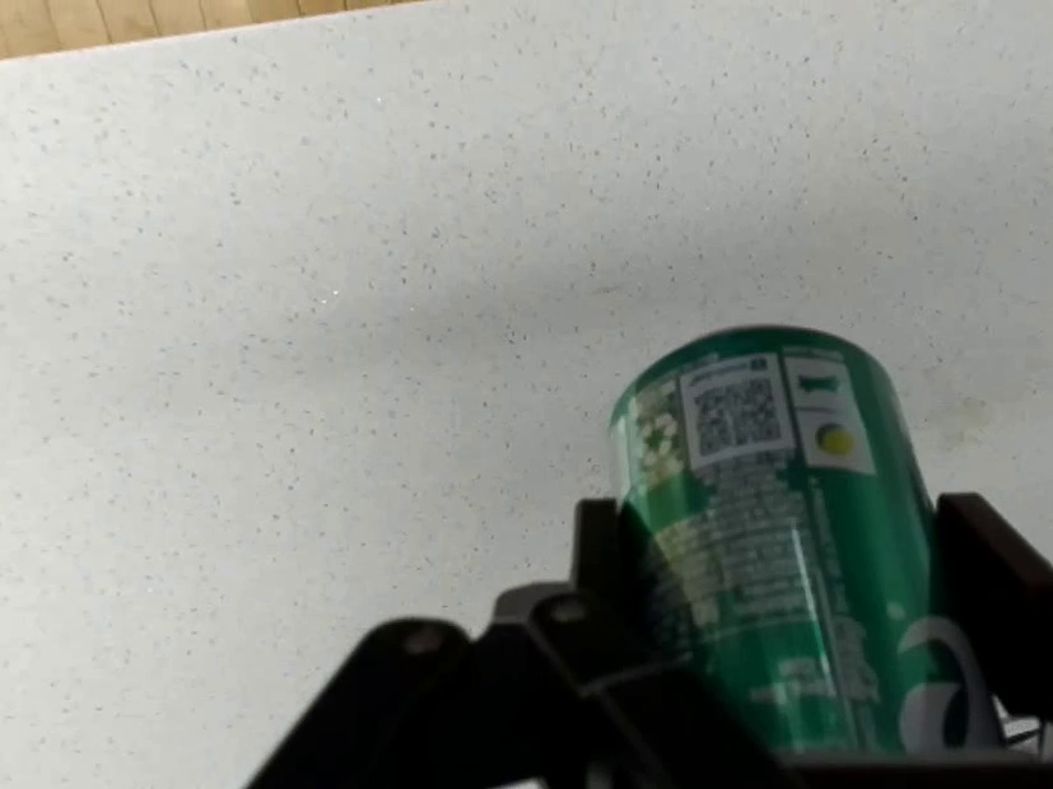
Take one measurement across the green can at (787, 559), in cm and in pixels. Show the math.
True size ≈ 4.9 cm
Opposite edges: (644, 605), (931, 515)
Size in pixels = √((931 - 644)² + (605 - 515)²) = 301 px
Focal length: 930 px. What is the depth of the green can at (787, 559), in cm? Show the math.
Depth = focal length · true size / size in pixels = 930 · 4.9 / 301 = 15.1 cm
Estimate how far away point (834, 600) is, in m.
0.134
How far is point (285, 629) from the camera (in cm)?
56.4
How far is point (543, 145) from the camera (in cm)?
49.3
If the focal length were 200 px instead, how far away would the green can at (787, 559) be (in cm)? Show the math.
Depth = focal length · true size / size in pixels = 200 · 4.9 / 301 = 3.3 cm
